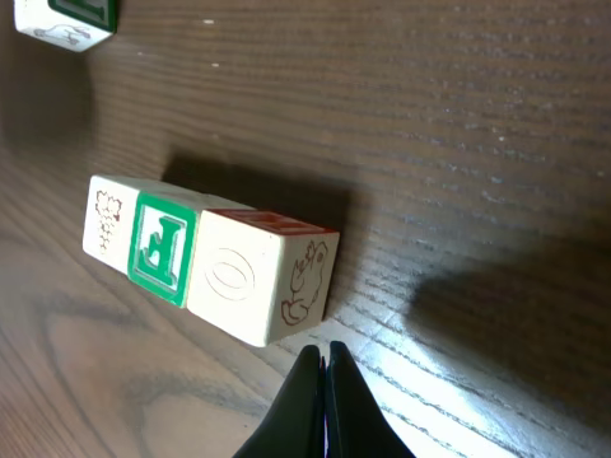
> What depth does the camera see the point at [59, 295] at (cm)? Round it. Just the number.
23
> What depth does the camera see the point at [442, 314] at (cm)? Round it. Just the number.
11
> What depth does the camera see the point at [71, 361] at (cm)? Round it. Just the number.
22
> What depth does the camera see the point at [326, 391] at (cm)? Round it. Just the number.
7
